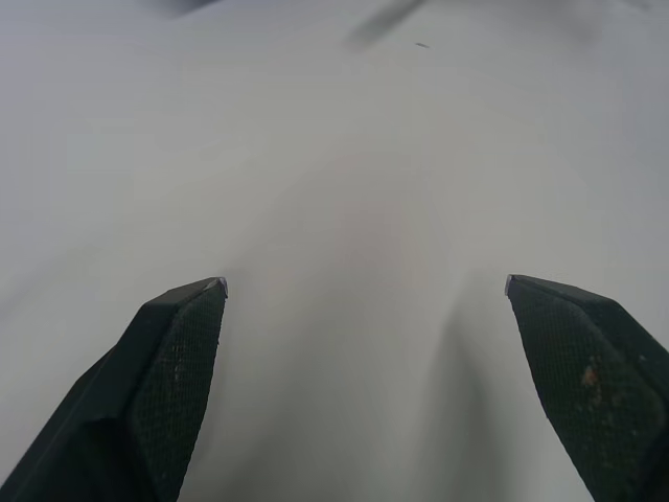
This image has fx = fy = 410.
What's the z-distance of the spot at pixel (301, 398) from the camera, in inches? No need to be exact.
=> 4
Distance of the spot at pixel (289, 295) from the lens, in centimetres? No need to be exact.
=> 11
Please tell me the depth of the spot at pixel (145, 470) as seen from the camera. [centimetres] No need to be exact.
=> 6
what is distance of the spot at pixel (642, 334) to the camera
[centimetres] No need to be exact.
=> 7
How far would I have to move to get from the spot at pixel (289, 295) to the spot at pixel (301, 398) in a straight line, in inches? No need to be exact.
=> 1
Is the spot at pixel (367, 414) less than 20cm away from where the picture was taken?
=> yes
